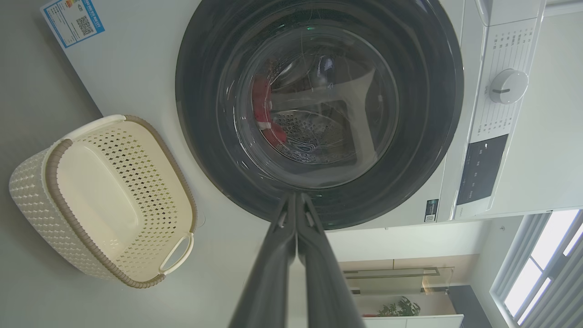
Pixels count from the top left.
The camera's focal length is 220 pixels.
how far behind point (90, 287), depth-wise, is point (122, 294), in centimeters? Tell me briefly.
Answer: Around 6.4 cm, I think.
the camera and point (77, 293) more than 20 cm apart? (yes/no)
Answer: Yes
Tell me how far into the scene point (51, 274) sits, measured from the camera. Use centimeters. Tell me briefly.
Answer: Point (51, 274) sits about 35.1 cm away.
